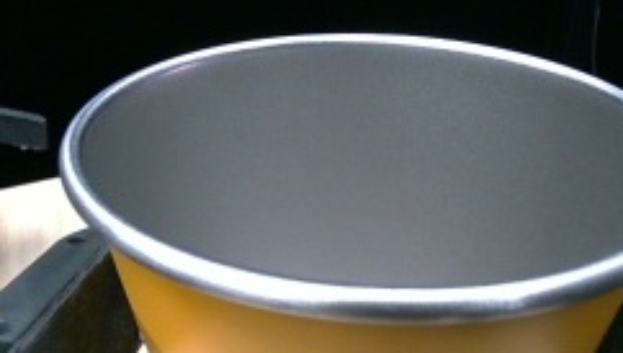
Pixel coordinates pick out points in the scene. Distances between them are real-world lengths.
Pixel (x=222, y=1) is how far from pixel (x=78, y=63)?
10.0 inches

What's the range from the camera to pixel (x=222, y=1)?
37.1 inches

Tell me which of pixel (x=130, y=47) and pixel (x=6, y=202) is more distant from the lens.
pixel (x=130, y=47)

